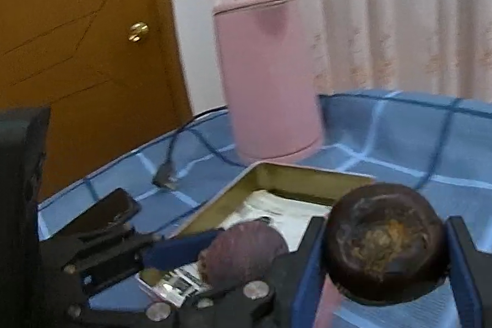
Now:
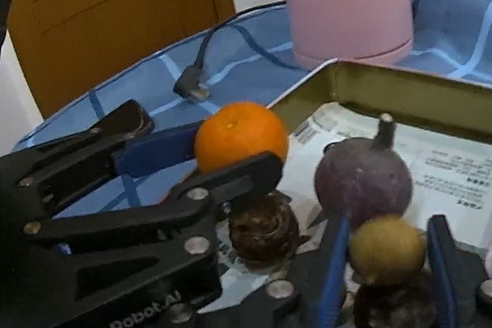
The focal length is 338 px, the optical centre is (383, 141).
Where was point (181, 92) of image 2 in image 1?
[158, 184]
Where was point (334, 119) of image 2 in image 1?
[262, 201]
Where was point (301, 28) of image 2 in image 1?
[239, 135]
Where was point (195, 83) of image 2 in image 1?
[167, 177]
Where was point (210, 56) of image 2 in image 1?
[176, 155]
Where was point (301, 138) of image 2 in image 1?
[240, 214]
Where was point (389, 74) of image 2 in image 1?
[295, 170]
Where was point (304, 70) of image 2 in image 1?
[242, 167]
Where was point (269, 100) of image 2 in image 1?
[221, 189]
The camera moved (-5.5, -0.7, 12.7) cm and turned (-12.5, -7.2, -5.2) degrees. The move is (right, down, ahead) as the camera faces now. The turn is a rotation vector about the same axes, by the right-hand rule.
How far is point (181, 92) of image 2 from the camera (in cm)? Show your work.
Same point in image 1: (158, 184)
Lens distortion: too large to triangulate
Estimated depth ≈ 29.1 cm
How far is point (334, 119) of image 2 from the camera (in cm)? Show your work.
Same point in image 1: (262, 201)
Lens distortion: too large to triangulate
Estimated depth ≈ 25.7 cm
